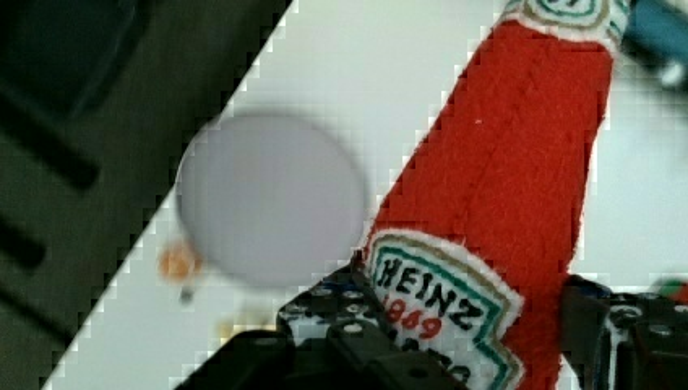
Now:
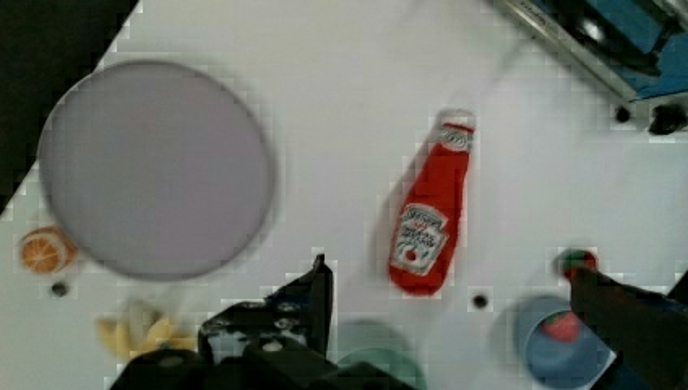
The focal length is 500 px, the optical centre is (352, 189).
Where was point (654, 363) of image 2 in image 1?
on the gripper
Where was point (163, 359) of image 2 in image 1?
on the gripper
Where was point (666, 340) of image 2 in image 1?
on the gripper
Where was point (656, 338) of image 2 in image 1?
on the gripper
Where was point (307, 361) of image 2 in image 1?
on the gripper
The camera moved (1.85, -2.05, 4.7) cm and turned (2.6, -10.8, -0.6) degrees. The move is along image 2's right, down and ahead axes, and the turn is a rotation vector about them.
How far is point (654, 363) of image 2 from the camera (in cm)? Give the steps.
In image 1: it moves with the camera, so can't triangulate
Depth by eye ≈ 12.6 cm
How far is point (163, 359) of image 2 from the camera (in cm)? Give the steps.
In image 1: it moves with the camera, so can't triangulate
Depth by eye ≈ 9.6 cm
